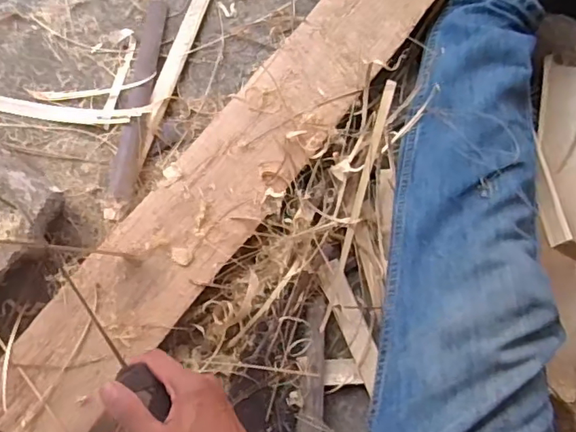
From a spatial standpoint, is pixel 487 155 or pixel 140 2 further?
pixel 140 2

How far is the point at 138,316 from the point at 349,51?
16.79 inches

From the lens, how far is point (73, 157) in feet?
2.228

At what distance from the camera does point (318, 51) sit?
27.50 inches

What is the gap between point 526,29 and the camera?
2.304ft

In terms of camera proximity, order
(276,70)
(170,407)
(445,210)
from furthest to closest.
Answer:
1. (276,70)
2. (445,210)
3. (170,407)

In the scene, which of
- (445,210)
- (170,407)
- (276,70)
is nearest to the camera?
(170,407)

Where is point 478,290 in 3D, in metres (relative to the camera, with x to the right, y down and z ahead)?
(0.174, 0.068, 0.524)

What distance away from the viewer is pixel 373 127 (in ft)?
2.266

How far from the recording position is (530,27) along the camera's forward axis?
0.705 metres

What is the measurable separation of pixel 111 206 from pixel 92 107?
162 mm

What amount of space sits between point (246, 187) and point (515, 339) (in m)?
0.321

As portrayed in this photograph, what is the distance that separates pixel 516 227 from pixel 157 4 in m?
0.557

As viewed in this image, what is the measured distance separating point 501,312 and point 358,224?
0.670 ft

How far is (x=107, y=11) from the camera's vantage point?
740 mm

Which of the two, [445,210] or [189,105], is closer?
[445,210]

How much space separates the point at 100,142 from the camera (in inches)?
26.96

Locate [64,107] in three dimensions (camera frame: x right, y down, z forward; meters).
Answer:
(-0.310, -0.150, 0.694)

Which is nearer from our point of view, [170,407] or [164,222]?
[170,407]

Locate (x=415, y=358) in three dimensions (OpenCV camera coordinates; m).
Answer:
(0.113, 0.129, 0.509)

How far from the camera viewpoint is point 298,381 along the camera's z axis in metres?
0.619

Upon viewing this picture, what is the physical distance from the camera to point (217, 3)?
76.2 cm

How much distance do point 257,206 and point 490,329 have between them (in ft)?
0.917
